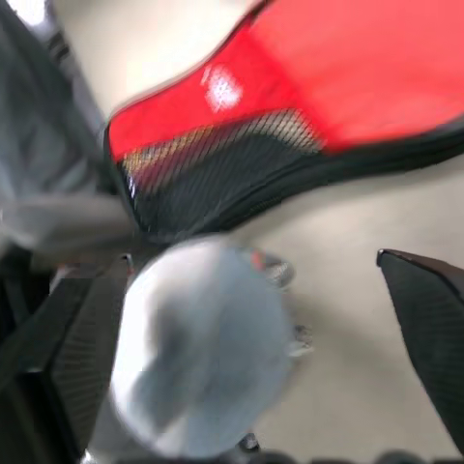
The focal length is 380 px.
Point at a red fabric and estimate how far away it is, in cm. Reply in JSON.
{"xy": [166, 115], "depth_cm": 24.6}
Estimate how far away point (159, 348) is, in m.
0.096
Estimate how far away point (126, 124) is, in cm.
25.4
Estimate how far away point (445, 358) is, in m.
0.074
